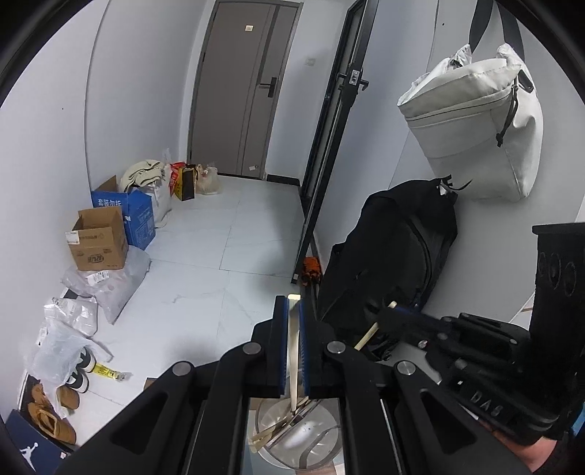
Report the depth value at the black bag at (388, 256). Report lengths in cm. Approximately 38.2 cm.
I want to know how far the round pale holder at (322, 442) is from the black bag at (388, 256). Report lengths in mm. 319 mm or so.
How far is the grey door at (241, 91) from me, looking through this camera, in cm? Roughly 174.1 cm from the viewpoint.
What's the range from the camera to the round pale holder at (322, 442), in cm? That's 19.1 cm.
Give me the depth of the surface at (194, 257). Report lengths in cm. It's roughly 115.4 cm from the lens.
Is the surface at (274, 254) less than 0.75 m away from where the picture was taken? no
